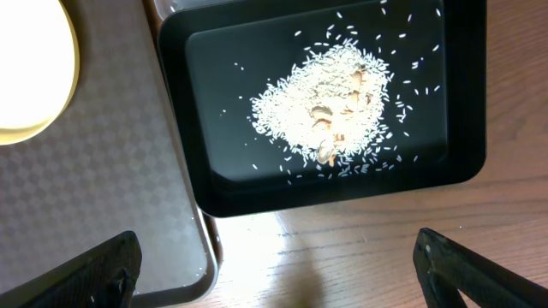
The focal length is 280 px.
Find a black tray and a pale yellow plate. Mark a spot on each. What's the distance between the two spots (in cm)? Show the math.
Black tray: at (216, 37), depth ≈ 26.8 cm
Pale yellow plate: at (38, 50), depth ≈ 27.2 cm
Gap in the image plane ≈ 17.6 cm
Depth gap = 27.2 - 26.8 = 0.4 cm
Total distance = √(gap in the image plane² + depth gap²) = √(17.6² + 0.4²) = 17.6 cm
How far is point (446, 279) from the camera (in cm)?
7.5
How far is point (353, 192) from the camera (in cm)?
28.6
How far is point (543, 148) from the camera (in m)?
0.292
